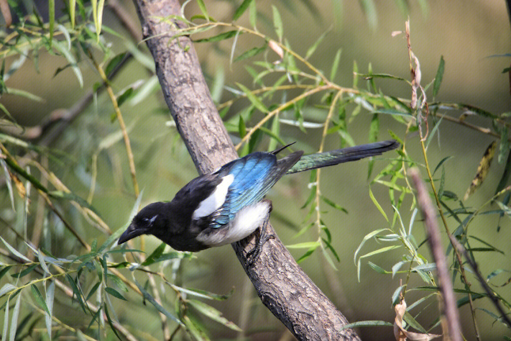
Query: what depth is the dry brown leaf at column 481, row 169 at
[cm] Roughly is fine.
Result: The camera sees the dry brown leaf at column 481, row 169 at a depth of 84 centimetres.
Query: Report the depth value at the magpie at column 232, row 199. [cm] Roughly is fine.
Result: The distance from the camera to the magpie at column 232, row 199 is 91 centimetres.
Query: What's nearer the camera in this picture, the point at column 281, row 57 or the point at column 281, row 290?
Result: Of the point at column 281, row 57 and the point at column 281, row 290, the one in front from the camera's view is the point at column 281, row 290.
Query: How much distance separates the camera from the point at column 254, row 212, in cm? Roughly is fine.
Result: The point at column 254, row 212 has a depth from the camera of 90 centimetres.
Query: The point at column 196, row 114 is less than 50 centimetres from camera, true? Yes or no?
Result: no
Query: Between the magpie at column 232, row 199 and the dry brown leaf at column 481, row 169, what's the distance, in cm? Roughly is fine.
Result: The segment joining the magpie at column 232, row 199 and the dry brown leaf at column 481, row 169 has a length of 35 centimetres.
Query: Tell me the distance between the point at column 254, row 212 and the point at column 281, row 290. [cm] Roughly is fine.
Result: Going straight from the point at column 254, row 212 to the point at column 281, row 290 covers 15 centimetres.
